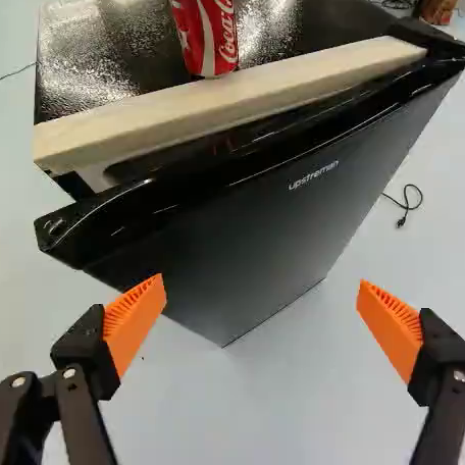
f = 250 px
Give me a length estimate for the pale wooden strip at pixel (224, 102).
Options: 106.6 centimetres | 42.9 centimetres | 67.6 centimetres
42.9 centimetres
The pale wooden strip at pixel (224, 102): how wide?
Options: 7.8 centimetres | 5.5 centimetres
5.5 centimetres
